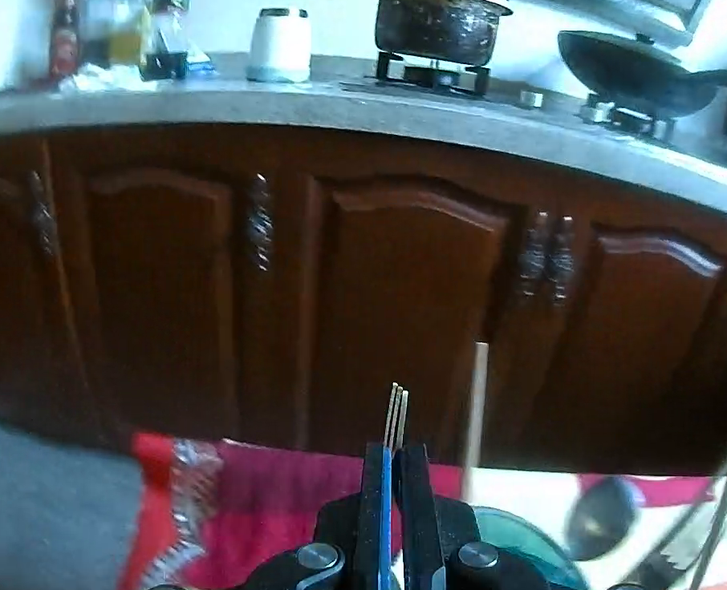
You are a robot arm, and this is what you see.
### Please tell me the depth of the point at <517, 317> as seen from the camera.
740 millimetres

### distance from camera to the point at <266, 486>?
360 millimetres

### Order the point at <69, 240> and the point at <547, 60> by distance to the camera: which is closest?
the point at <69, 240>

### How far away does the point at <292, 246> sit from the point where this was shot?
716 millimetres

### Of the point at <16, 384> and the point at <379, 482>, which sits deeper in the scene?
the point at <16, 384>

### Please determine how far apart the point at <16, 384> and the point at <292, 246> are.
758 millimetres

